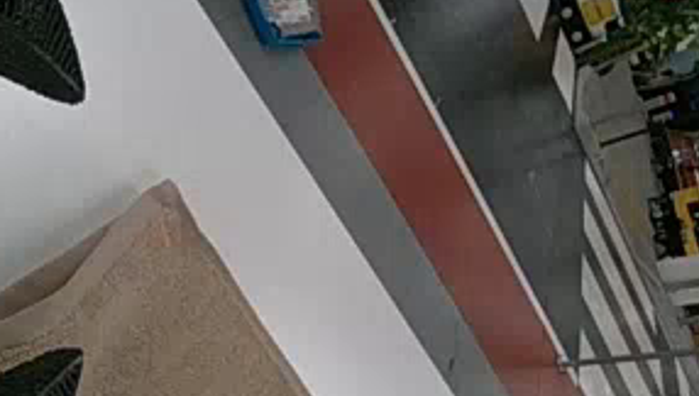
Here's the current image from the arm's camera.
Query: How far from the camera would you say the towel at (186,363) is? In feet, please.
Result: 1.0
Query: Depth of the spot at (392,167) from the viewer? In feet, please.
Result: 7.9
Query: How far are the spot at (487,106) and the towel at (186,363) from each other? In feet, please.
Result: 12.2
